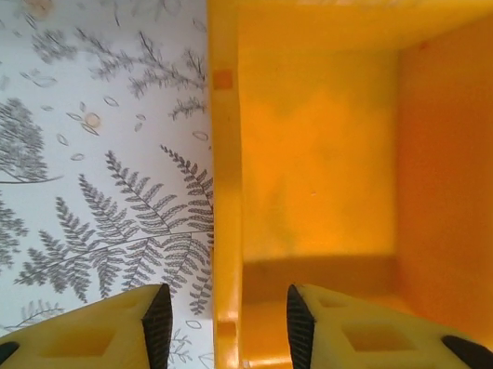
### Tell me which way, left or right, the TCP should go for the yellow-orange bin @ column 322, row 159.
Right.

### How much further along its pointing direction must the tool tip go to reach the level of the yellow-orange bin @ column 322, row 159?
11.8cm.

